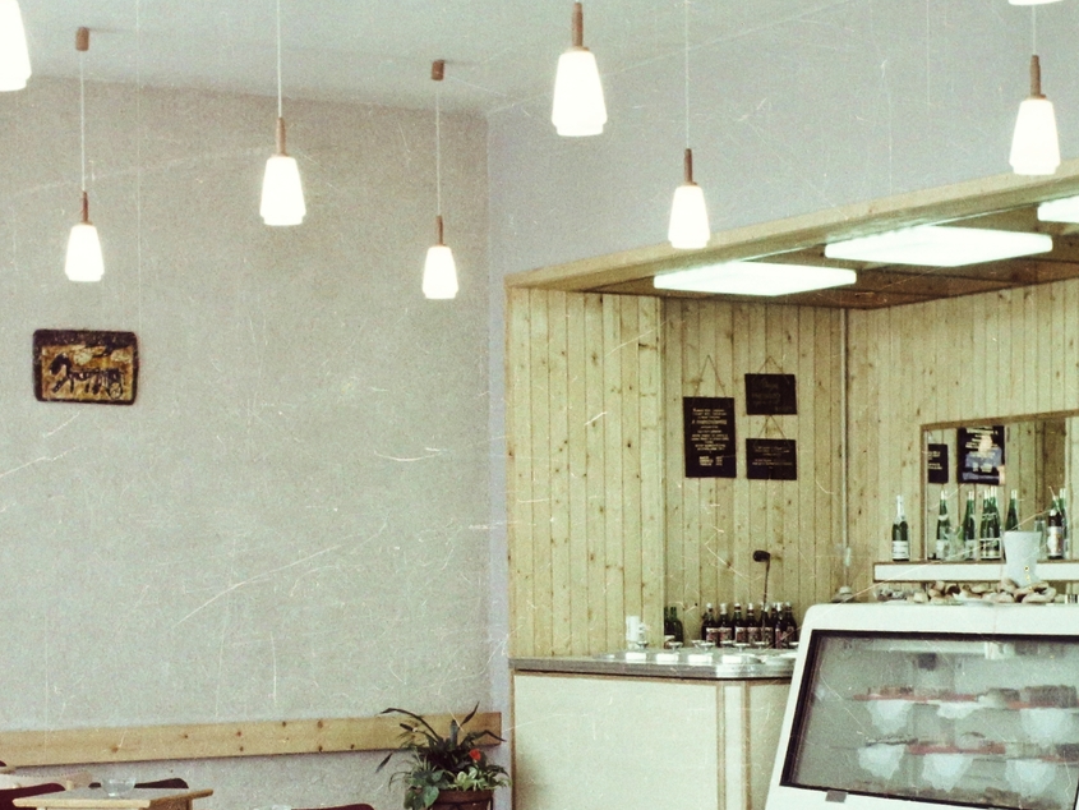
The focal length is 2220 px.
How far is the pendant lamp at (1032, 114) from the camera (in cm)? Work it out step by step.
Edge pixels: (1035, 55), (1034, 175)
True size: about 31.4 cm
Apparent size = sqrt((1035 - 1034)^2 + (175 - 55)^2) = 120 px
Distance = focal length * true size / apparent size = 2220 * 31.4 / 120 = 580.9 cm
